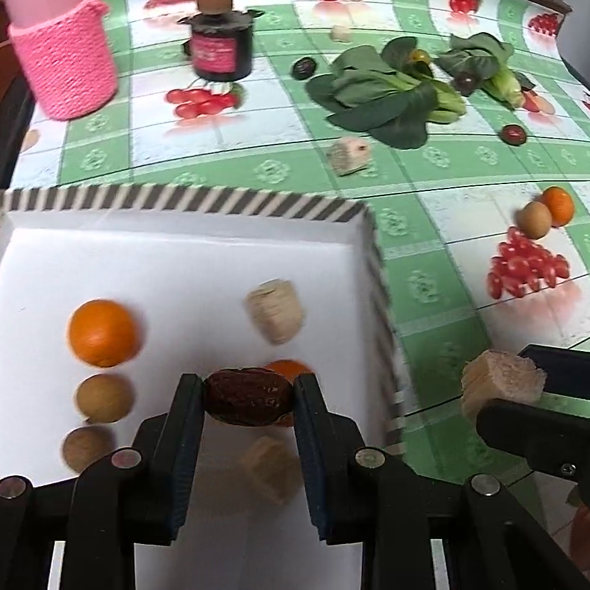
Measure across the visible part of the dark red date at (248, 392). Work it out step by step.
Actual size ≈ 1.8 cm
Edges: (248, 367), (248, 427)
Apparent size = 427 - 367 = 60 px
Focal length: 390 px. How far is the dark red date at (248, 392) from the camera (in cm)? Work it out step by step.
Distance = focal length × actual size / apparent size = 390 × 1.8 / 60 = 11.7 cm
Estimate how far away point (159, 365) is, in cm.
18.8
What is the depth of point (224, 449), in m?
0.169
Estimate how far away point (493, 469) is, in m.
0.163
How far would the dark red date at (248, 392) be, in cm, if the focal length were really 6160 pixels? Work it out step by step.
Distance = focal length × actual size / apparent size = 6160 × 1.8 / 60 = 184.8 cm
